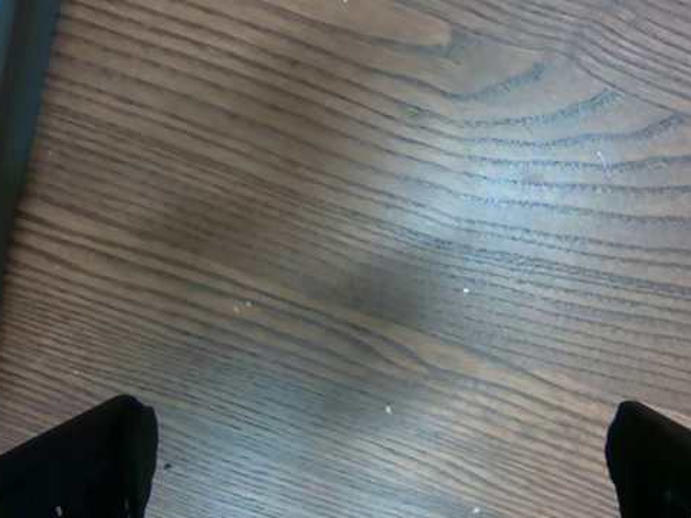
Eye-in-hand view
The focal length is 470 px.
Looking through the camera, the point at 554,29 is about 18.1 cm away.
Taking depth into account, the point at 310,252 and the point at 598,351 are 13.3 cm apart.
From where the picture was taken, the point at 233,425 is about 21.1 cm away.
From the lens, the point at 435,399 is about 20.5 cm away.
